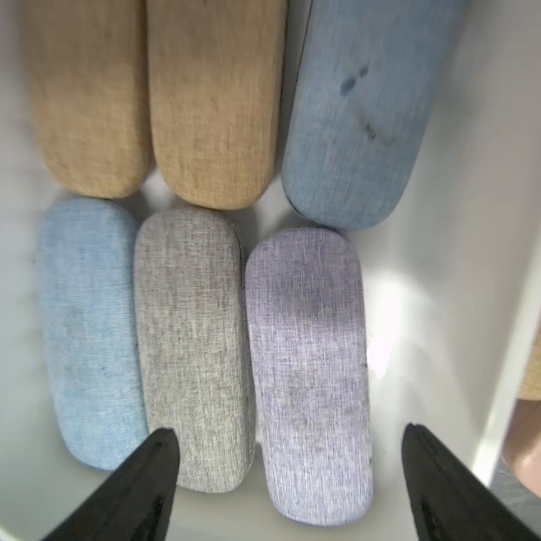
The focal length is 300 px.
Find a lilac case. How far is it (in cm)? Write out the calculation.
Position in the image: (309, 366)
Edges: (254, 382), (368, 372)
Apparent size = sqrt((368 - 254)^2 + (382 - 372)^2) = 114 px
Real size: about 5.9 cm
Depth = focal length * real size / apparent size = 300 * 5.9 / 114 = 15.5 cm
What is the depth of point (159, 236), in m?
0.156
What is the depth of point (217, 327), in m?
0.157
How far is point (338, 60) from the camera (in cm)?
12.5
